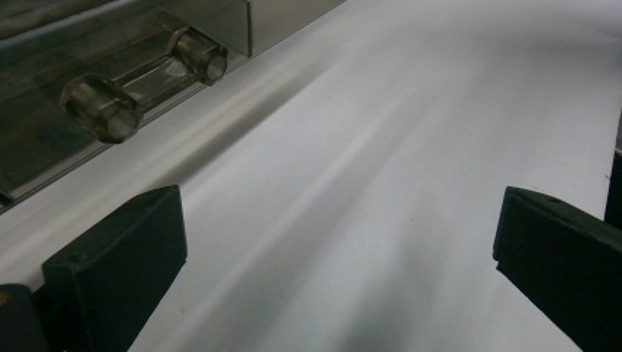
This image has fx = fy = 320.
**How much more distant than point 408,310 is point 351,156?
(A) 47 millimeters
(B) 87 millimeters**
A

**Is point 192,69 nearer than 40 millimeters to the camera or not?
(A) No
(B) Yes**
A

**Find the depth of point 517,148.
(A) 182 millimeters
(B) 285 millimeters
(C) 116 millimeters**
A

